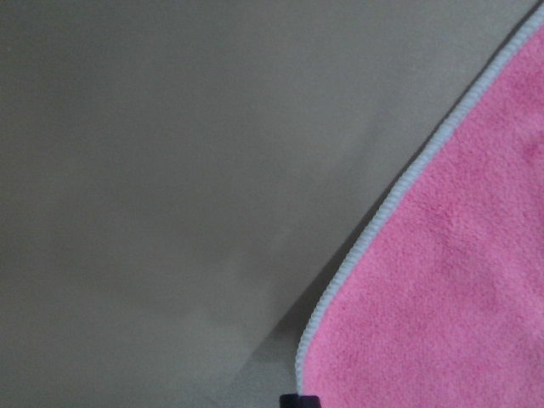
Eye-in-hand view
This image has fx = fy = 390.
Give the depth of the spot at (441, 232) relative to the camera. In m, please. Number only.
0.189

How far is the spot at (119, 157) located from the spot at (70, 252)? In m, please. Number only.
0.047

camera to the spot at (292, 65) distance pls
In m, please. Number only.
0.178

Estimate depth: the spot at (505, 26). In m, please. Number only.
0.188

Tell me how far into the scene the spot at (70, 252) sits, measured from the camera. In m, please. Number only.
0.175

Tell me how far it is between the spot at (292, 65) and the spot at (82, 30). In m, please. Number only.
0.091

